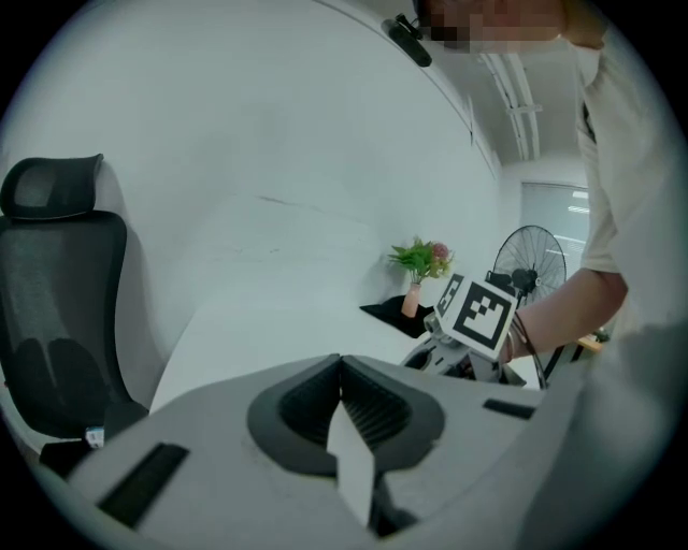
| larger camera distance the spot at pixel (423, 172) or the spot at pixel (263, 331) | the spot at pixel (423, 172) |
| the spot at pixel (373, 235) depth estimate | 57.6cm |
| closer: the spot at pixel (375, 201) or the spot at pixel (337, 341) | the spot at pixel (337, 341) |
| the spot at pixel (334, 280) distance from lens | 53.7cm |
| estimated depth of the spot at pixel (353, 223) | 52.1cm |
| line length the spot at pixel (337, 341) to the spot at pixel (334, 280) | 22.0cm |
